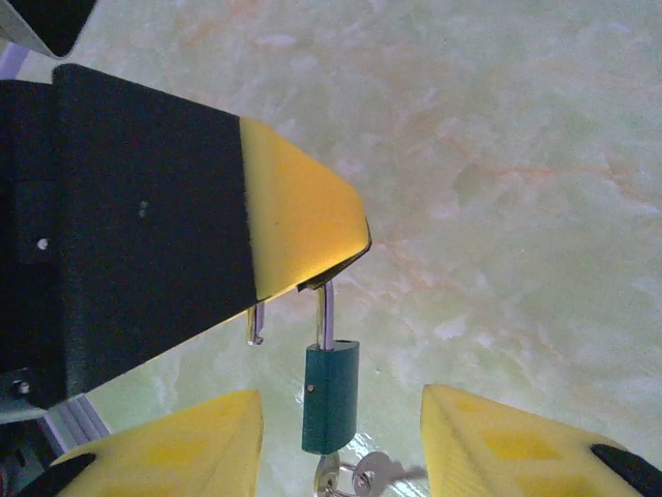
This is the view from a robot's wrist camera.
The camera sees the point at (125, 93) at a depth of 7 cm.
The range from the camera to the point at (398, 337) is 19 cm.
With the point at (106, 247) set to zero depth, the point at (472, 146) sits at 12 cm.
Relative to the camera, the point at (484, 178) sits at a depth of 18 cm.
